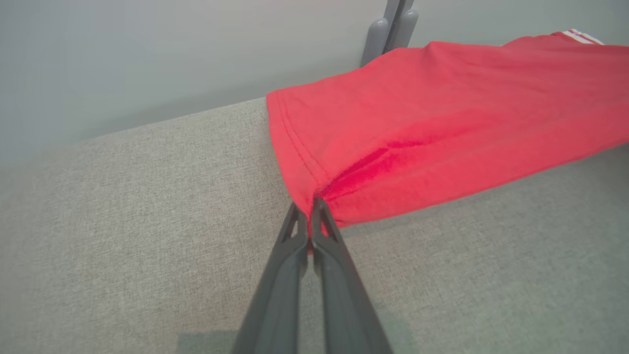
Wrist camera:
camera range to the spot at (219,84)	0.494 meters
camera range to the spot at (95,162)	0.211 meters
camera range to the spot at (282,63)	0.500 meters
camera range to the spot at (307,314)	0.152 meters
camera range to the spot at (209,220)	0.181 meters
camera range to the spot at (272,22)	0.416 meters
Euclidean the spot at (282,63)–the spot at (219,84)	0.136 meters
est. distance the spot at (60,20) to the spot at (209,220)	0.379 meters
